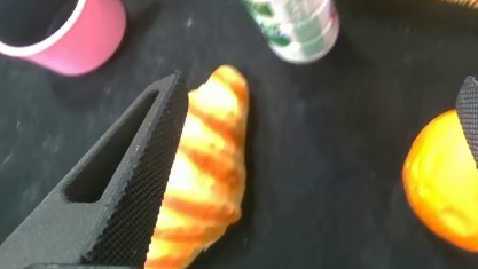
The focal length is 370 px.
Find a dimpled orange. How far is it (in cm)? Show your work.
Pixel: (443, 182)
Endpoints: (422, 130), (469, 249)
Apparent span = √((469 - 422)² + (249 - 130)²) = 128 px
Real span ≈ 6.1 cm
Distance from the camera = focal length × real span / apparent span = 370 × 6.1 / 128 = 17.6 cm
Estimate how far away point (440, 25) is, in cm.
25.4
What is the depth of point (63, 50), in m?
0.272
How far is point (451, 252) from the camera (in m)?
0.217
